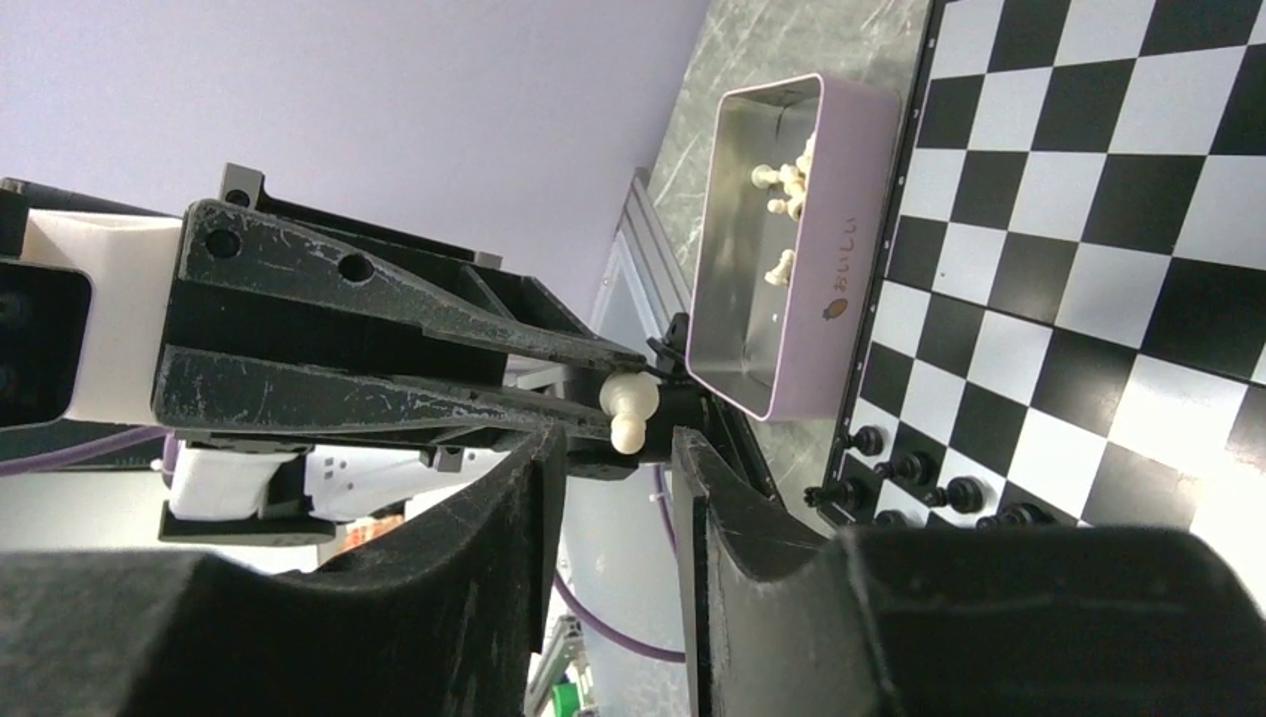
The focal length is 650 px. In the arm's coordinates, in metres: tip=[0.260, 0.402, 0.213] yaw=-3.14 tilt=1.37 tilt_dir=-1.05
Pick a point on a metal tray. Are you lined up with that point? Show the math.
Metal tray: at (762, 347)
Going straight down, the gripper lands at: (1131, 442)
Error right in the image ≈ -0.247 m
Error up in the image ≈ 0.071 m
Image right, in the arm's axes = (cos(yaw), sin(yaw)) = (cos(-3.14), sin(-3.14)) = (-1.000, -0.002)
Image up, in the arm's axes = (-sin(yaw), cos(yaw)) = (0.002, -1.000)
Move = error right × image right + error up × image up = -0.247 × (-1.000, -0.002) + 0.071 × (0.002, -1.000) = (0.247, -0.071) m
New position = tip + move = (0.260, 0.402) + (0.247, -0.071) = (0.507, 0.331) m
Distance to move = √(0.247² + (-0.071)²) = 0.257 m
Lined up (within 0.02 m)? 0.257 ≥ 0.02, so no
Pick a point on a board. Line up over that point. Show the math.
Board: at (1062, 359)
Going straight down, the gripper lands at: (1131, 442)
Error right in the image ≈ -0.021 m
Error up in the image ≈ 0.031 m
Image right, in the arm's axes = (cos(yaw), sin(yaw)) = (cos(-3.14), sin(-3.14)) = (-1.000, -0.002)
Image up, in the arm's axes = (-sin(yaw), cos(yaw)) = (0.002, -1.000)
Move = error right × image right + error up × image up = -0.021 × (-1.000, -0.002) + 0.031 × (0.002, -1.000) = (0.021, -0.031) m
New position = tip + move = (0.260, 0.402) + (0.021, -0.031) = (0.281, 0.371) m
Distance to move = √(0.021² + (-0.031)²) = 0.037 m
Lined up before the move (within 0.02 m)? 0.037 ≥ 0.02, so no
